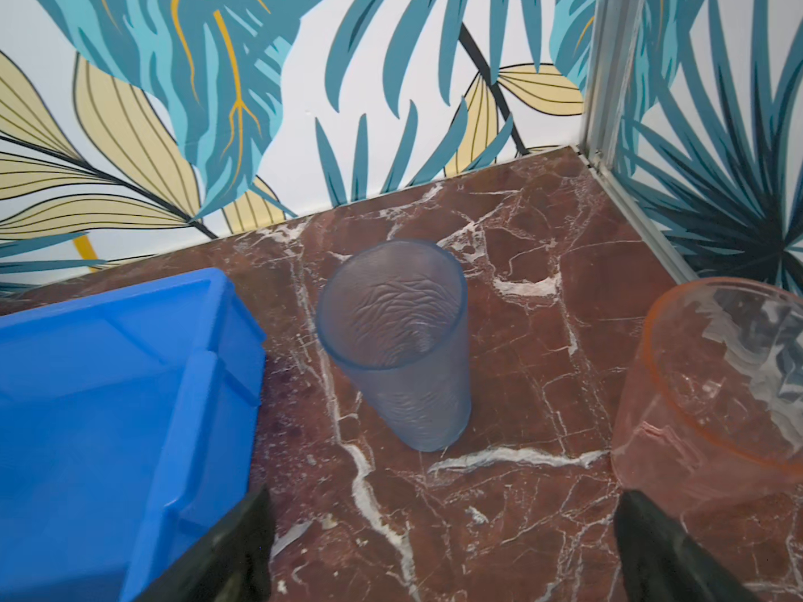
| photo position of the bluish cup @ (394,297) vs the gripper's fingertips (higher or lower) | higher |
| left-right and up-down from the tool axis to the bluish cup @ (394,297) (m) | left by 0.03, down by 0.03 |
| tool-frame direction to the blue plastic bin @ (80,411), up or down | down |
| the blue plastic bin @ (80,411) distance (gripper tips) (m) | 0.42 |
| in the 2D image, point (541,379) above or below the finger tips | above |
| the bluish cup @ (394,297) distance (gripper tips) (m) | 0.17 |
